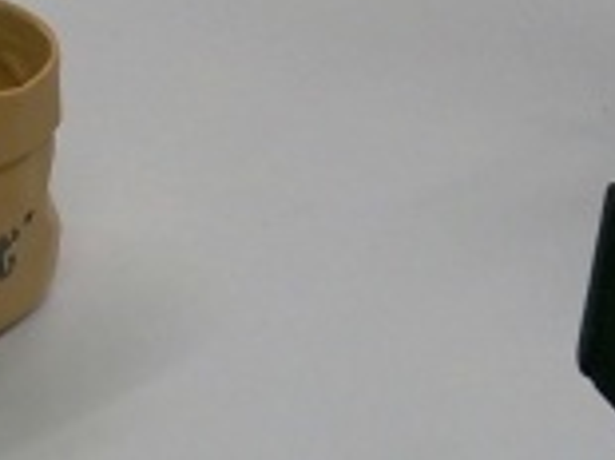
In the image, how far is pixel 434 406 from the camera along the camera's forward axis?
242 mm

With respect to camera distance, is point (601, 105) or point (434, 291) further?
point (601, 105)

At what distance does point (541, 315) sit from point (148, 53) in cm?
20.1

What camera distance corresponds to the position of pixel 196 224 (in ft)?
0.93

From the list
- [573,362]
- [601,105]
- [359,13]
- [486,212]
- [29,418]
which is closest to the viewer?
[29,418]

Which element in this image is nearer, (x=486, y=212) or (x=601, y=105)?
(x=486, y=212)

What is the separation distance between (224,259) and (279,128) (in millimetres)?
89

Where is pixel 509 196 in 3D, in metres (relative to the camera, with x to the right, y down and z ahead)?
(0.073, -0.013, 0.336)

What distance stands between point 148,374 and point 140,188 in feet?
0.28

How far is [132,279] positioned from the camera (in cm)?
25.7

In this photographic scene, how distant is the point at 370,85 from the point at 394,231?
10.8 centimetres

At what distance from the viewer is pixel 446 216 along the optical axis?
317 millimetres

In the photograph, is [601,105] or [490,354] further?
[601,105]

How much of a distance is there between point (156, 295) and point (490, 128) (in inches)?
7.14

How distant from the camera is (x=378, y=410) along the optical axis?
0.24 metres

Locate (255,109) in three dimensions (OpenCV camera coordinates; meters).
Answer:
(-0.022, -0.050, 0.354)

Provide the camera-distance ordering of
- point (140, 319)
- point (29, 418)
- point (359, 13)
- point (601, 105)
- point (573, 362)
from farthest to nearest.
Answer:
1. point (359, 13)
2. point (601, 105)
3. point (573, 362)
4. point (140, 319)
5. point (29, 418)

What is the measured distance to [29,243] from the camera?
0.22m

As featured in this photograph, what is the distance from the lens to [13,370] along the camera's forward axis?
21.9 cm

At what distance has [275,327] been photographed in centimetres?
25.3

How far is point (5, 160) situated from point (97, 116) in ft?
0.46

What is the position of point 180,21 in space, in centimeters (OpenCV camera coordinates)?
(-6.2, -10.2, 41.1)

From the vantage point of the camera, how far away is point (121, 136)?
0.32 metres
